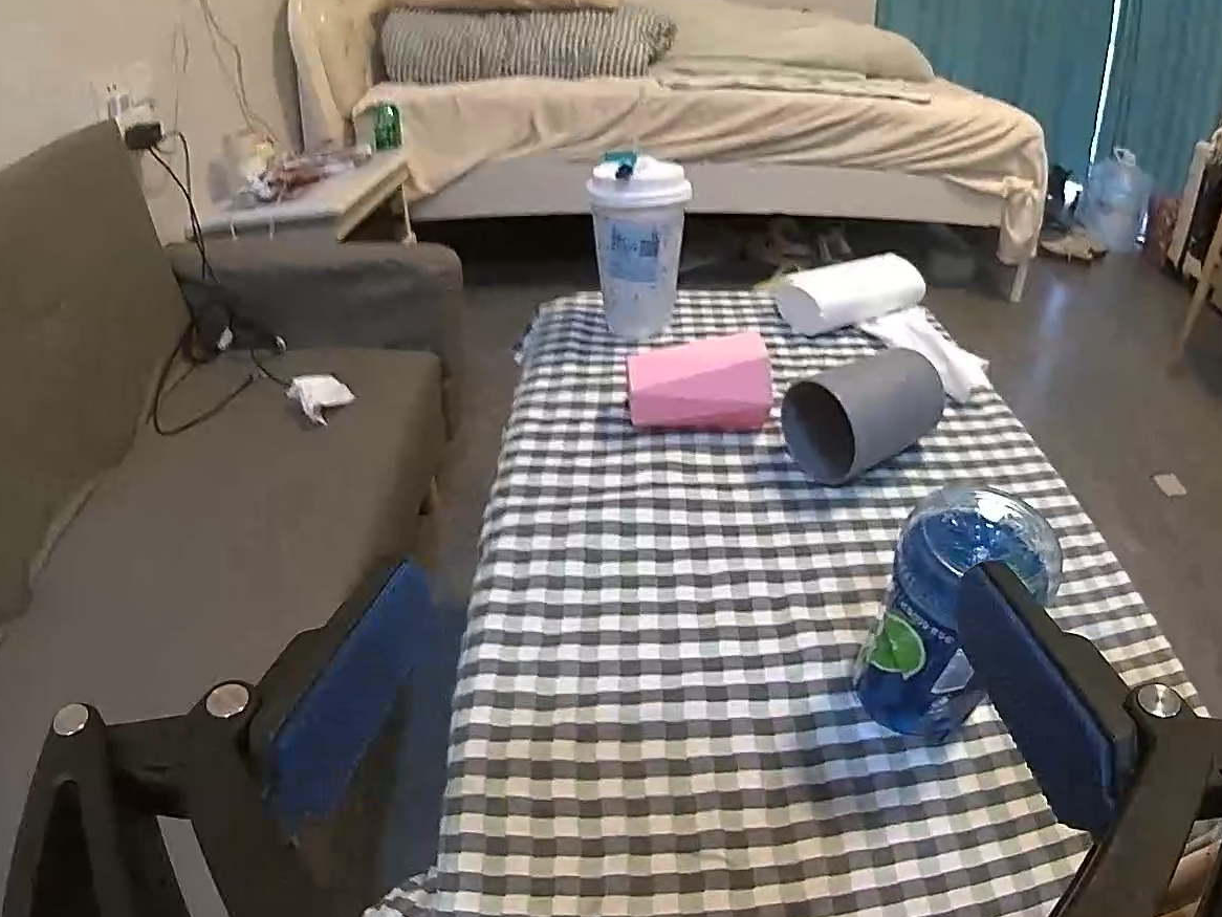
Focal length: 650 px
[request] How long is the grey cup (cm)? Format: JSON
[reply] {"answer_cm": 11.6}
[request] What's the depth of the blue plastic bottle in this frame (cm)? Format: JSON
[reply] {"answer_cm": 23.7}
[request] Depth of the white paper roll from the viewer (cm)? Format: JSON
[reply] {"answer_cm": 57.7}
